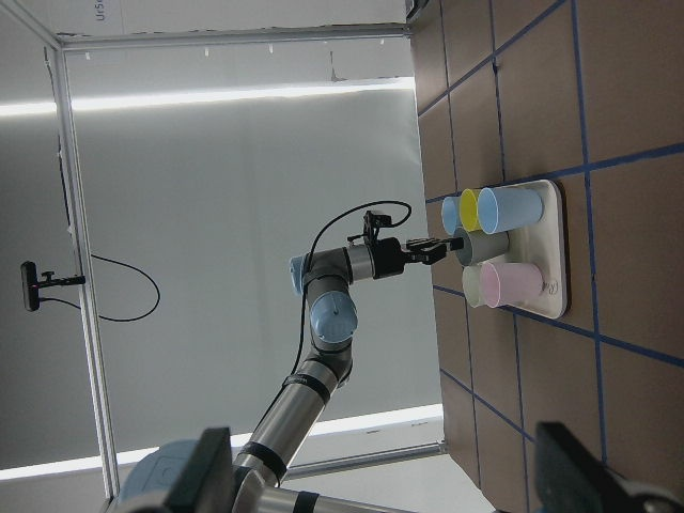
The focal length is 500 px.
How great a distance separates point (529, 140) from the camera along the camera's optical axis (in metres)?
0.83

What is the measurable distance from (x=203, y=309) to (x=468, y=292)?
6.285 ft

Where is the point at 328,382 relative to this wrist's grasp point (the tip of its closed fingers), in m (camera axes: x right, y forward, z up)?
(-0.039, 0.695, -0.158)

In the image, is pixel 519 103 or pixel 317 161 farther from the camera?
pixel 317 161

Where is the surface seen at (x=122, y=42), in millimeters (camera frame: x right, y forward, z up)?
(-574, 1281, 555)

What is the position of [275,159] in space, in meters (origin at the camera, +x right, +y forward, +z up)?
(-0.359, 2.587, 0.504)

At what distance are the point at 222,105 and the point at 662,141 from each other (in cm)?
230.2

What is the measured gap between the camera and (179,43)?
51.73 inches

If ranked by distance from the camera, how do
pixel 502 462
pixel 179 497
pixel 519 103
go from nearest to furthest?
pixel 179 497 → pixel 519 103 → pixel 502 462

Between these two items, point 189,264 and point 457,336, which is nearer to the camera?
point 457,336

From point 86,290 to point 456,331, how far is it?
0.96 meters

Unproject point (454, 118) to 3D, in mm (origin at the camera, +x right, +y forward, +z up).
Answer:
(251, 1130, 315)

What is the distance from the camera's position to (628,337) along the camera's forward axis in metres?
0.64

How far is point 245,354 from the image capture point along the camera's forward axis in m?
2.61

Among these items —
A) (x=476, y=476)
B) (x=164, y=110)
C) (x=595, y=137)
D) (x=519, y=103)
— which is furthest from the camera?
(x=164, y=110)

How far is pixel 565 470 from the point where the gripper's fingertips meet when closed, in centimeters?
5.7

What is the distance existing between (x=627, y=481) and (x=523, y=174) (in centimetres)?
49.2

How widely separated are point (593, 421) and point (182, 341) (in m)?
2.20

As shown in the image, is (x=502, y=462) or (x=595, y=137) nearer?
(x=595, y=137)

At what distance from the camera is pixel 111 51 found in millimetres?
1311

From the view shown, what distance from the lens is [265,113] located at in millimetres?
2566

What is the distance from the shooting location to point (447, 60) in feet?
3.74

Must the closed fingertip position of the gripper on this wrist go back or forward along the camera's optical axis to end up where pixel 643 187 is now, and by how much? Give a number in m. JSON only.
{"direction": "forward", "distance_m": 0.427}

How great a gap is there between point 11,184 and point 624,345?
264.9 cm

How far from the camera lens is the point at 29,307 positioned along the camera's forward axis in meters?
1.23

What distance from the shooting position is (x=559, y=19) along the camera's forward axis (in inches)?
27.97

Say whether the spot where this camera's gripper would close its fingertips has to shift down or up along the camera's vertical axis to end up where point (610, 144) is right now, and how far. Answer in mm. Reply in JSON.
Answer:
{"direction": "up", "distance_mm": 201}
